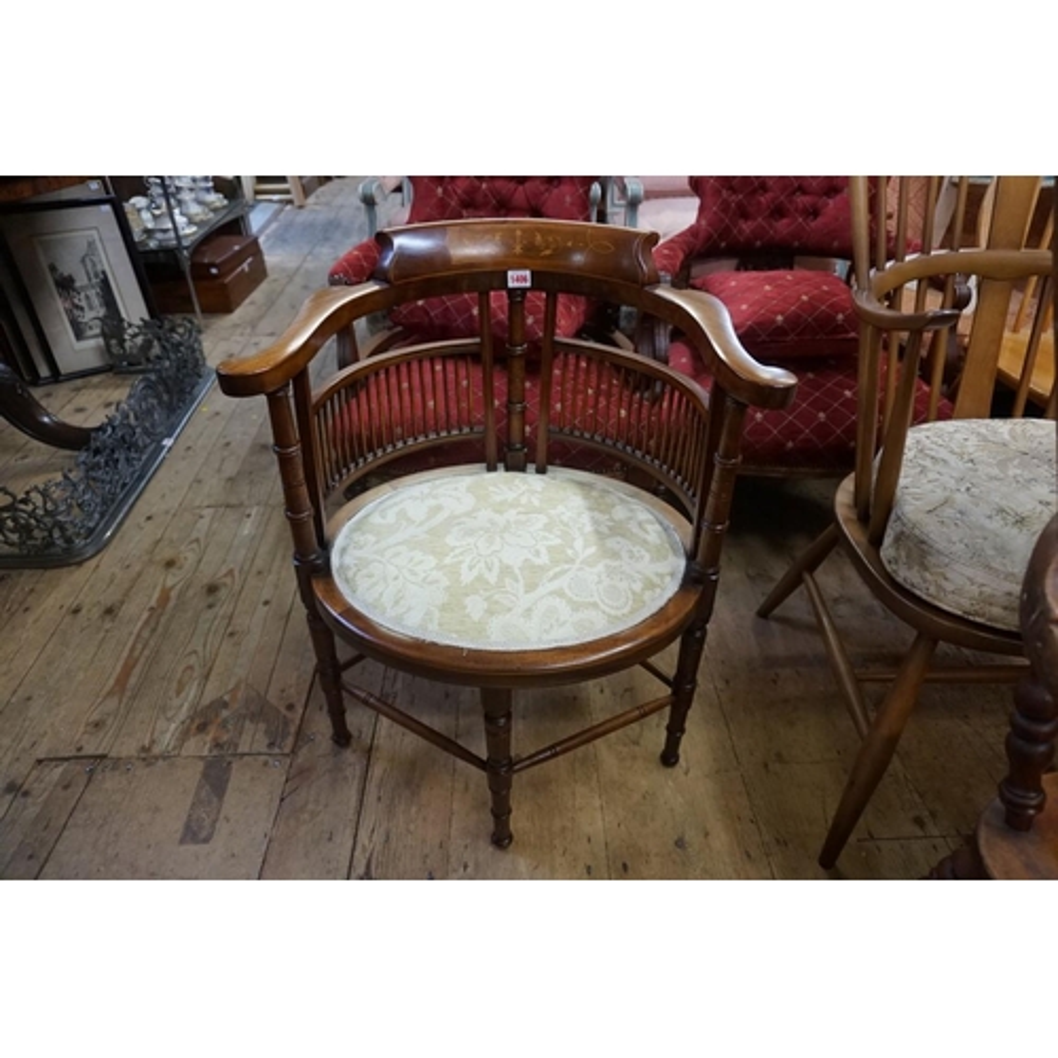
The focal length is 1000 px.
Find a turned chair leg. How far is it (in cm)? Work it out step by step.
Pixel: (879, 748)
Opposite edges: (824, 866), (927, 637)
Size in the image = √((927 - 824)² + (866 - 637)²) = 251 px
Actual size ≈ 33.1 cm
Distance = focal length × actual size / size in the image = 1000 × 33.1 / 251 = 131.9 cm
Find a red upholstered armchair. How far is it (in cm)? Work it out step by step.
Pixel: (779, 305)
Opposite edges: (748, 176), (819, 472)
Size in the image = √((819 - 748)² + (472 - 176)²) = 304 px
Actual size ≈ 59.2 cm
Distance = focal length × actual size / size in the image = 1000 × 59.2 / 304 = 194.7 cm
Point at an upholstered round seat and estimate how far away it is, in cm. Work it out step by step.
Pixel: (506, 557)
Opposite edges: (333, 561), (684, 557)
Size in the image = √((684 - 333)² + (561 - 557)²) = 351 px
Actual size ≈ 46.9 cm
Distance = focal length × actual size / size in the image = 1000 × 46.9 / 351 = 133.6 cm
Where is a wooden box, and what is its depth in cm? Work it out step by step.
Pixel: (212, 288)
Opposite edges: (157, 305), (267, 274)
Size in the image = √((267 - 157)² + (305 - 274)²) = 114 px
Actual size ≈ 37.3 cm
Distance = focal length × actual size / size in the image = 1000 × 37.3 / 114 = 327.2 cm
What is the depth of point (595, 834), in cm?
147.9
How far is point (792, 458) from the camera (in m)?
1.851
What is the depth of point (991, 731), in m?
1.619
